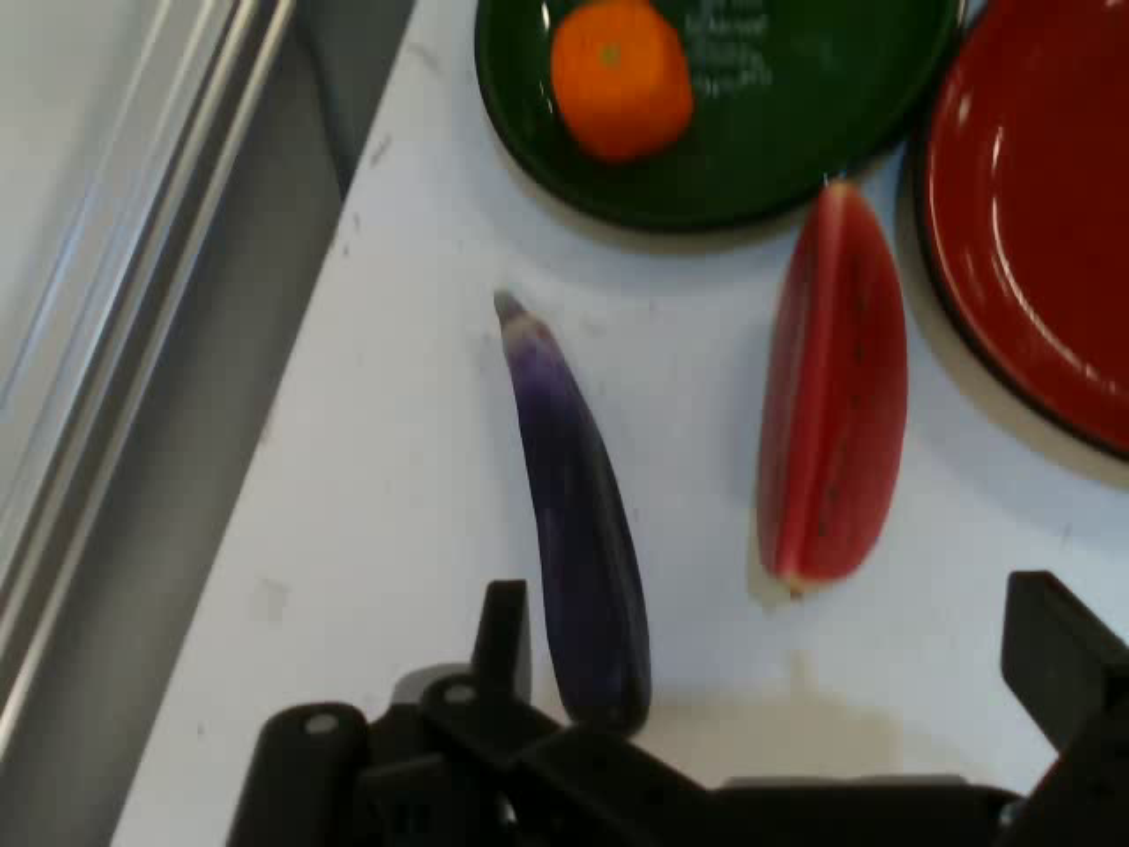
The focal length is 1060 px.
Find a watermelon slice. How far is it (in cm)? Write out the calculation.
Position in the image: (837, 390)
Edge pixels: (813, 585), (862, 194)
Size in pixels = sqrt((862 - 813)^2 + (585 - 194)^2) = 394 px
True size: about 14.8 cm
Depth = focal length * true size / size in pixels = 1060 * 14.8 / 394 = 39.8 cm
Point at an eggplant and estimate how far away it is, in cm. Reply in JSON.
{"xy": [575, 512], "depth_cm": 45.5}
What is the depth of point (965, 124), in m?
0.44
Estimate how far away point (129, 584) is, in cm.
75.0
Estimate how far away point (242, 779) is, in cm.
51.3
